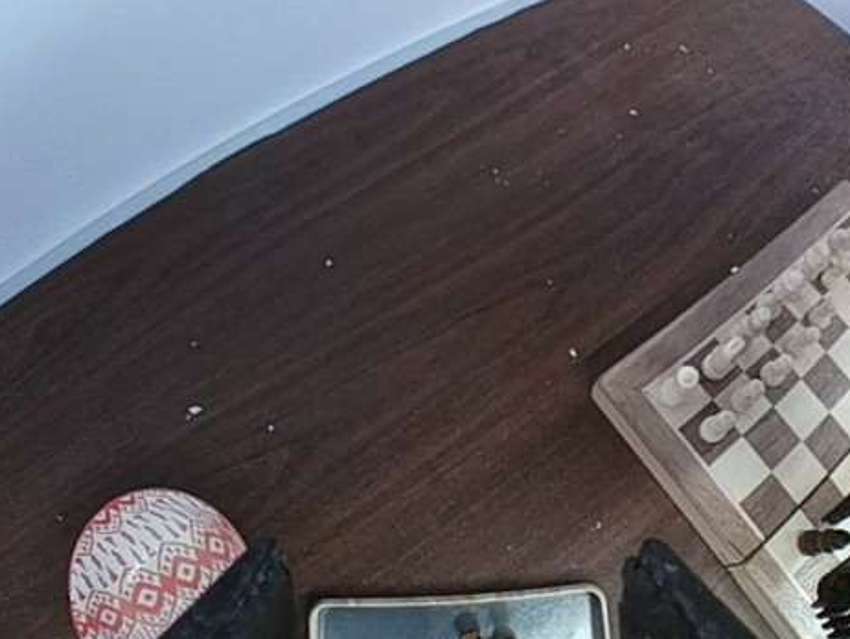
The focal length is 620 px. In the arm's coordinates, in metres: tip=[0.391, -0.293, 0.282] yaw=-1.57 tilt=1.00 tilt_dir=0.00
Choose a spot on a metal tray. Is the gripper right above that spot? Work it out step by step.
Metal tray: pixel (359, 638)
Where the gripper would land: (459, 597)
Offset right in the picture ~ -0.057 m
Offset up in the picture ~ -0.026 m
Picture right, in the arm's axes = (cos(yaw), sin(yaw)) = (cos(-1.57), sin(-1.57)) = (0.001, -1.000)
Picture up, in the arm's axes = (-sin(yaw), cos(yaw)) = (1.000, 0.001)
Move = offset right * picture right + offset up * picture up = -0.057 * (0.001, -1.000) + (-0.026) * (1.000, 0.001) = (-0.026, 0.057) m
New position = tip + move = (0.391, -0.293) + (-0.026, 0.057) = (0.365, -0.236) m
Length of the move = sqrt((-0.026)**2 + 0.057**2) = 0.063 m
Lined up (within 0.02 m)? 0.063 >= 0.02, so no
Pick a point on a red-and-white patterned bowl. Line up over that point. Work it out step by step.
Red-and-white patterned bowl: pixel (155, 546)
Where the gripper would land: (459, 597)
Offset right in the picture ~ -0.182 m
Offset up in the picture ~ 0.016 m
Picture right, in the arm's axes = (cos(yaw), sin(yaw)) = (cos(-1.57), sin(-1.57)) = (0.001, -1.000)
Picture up, in the arm's axes = (-sin(yaw), cos(yaw)) = (1.000, 0.001)
Move = offset right * picture right + offset up * picture up = -0.182 * (0.001, -1.000) + 0.016 * (1.000, 0.001) = (0.016, 0.182) m
New position = tip + move = (0.391, -0.293) + (0.016, 0.182) = (0.407, -0.111) m
Length of the move = sqrt(0.016**2 + 0.182**2) = 0.183 m
Already lined up (within 0.02 m)? 0.183 >= 0.02, so no
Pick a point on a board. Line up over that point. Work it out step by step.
Board: pixel (757, 487)
Where the gripper would land: (459, 597)
Offset right in the picture ~ 0.177 m
Offset up in the picture ~ 0.052 m
Picture right, in the arm's axes = (cos(yaw), sin(yaw)) = (cos(-1.57), sin(-1.57)) = (0.001, -1.000)
Picture up, in the arm's axes = (-sin(yaw), cos(yaw)) = (1.000, 0.001)
Move = offset right * picture right + offset up * picture up = 0.177 * (0.001, -1.000) + 0.052 * (1.000, 0.001) = (0.052, -0.177) m
New position = tip + move = (0.391, -0.293) + (0.052, -0.177) = (0.443, -0.470) m
Length of the move = sqrt(0.052**2 + (-0.177)**2) = 0.184 m
Already lined up (within 0.02 m)? 0.184 >= 0.02, so no
